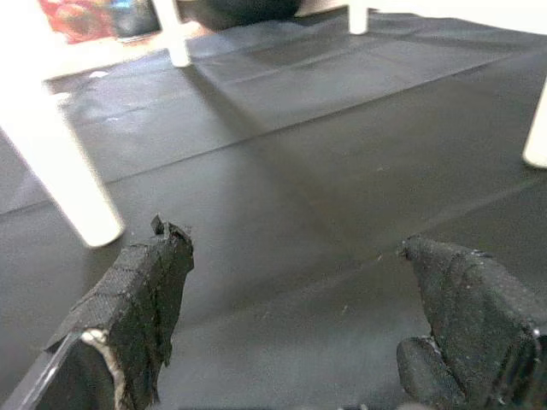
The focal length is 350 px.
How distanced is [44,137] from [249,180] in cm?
16.5

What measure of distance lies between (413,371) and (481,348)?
0.91 inches

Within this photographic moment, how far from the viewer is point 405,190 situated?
28.6 cm

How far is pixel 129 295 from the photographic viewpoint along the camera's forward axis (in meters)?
0.068

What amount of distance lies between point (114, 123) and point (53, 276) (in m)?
0.289

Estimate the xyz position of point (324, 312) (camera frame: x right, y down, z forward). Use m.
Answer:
(0.028, 0.064, 0.204)

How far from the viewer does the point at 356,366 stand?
0.176m

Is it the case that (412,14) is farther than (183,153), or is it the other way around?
(412,14)

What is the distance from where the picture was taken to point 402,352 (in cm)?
9.6

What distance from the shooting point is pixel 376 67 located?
20.64 inches

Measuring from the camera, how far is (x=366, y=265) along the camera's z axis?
0.229m

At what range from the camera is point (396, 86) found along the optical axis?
18.06 inches

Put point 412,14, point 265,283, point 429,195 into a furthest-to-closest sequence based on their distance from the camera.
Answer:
point 412,14 → point 429,195 → point 265,283

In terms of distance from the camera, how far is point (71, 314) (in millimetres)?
63

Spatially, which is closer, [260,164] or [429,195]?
[429,195]

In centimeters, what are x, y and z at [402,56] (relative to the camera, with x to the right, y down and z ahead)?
(20.0, -23.3, 54.7)

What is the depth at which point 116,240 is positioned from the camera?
28.3cm

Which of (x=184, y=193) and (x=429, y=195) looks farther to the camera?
(x=184, y=193)

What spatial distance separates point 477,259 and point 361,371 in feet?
0.390

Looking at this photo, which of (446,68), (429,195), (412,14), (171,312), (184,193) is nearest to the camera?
(171,312)

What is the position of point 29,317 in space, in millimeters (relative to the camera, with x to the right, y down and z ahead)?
(-168, 77, 235)

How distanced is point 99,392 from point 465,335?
7.4 centimetres

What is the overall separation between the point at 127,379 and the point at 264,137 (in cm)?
34.7
